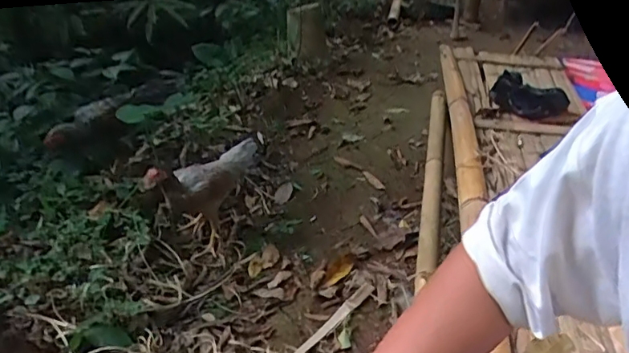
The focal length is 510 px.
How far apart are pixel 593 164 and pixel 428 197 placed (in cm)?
105.5

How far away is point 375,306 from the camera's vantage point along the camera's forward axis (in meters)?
1.465

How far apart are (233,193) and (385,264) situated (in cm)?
61.6

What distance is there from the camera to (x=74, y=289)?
129.4 cm

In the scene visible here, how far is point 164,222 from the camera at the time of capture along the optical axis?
169.9 centimetres

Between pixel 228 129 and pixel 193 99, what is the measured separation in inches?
20.46

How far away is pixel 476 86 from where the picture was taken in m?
1.649

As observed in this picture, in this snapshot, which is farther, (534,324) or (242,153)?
(242,153)

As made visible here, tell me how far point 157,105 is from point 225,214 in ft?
2.041

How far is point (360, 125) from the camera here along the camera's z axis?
8.696ft

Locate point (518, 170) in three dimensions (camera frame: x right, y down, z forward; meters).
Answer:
(0.472, -0.014, 1.189)

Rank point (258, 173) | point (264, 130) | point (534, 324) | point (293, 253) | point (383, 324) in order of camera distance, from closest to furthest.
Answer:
point (534, 324) → point (383, 324) → point (293, 253) → point (258, 173) → point (264, 130)

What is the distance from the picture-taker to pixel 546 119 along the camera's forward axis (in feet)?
4.553

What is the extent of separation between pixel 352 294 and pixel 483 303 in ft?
3.593

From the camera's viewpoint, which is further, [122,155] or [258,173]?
[122,155]

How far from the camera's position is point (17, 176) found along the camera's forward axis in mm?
1856

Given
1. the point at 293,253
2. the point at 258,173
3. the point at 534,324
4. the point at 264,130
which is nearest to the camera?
the point at 534,324

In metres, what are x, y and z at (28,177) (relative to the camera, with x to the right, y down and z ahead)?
(-1.018, 0.004, 1.829)

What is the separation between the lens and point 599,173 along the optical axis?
0.962ft

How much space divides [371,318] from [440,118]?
2.449 feet

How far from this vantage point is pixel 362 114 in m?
2.791

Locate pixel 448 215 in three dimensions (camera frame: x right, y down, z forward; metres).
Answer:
(0.457, 0.133, 1.757)

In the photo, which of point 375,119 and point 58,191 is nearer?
point 58,191
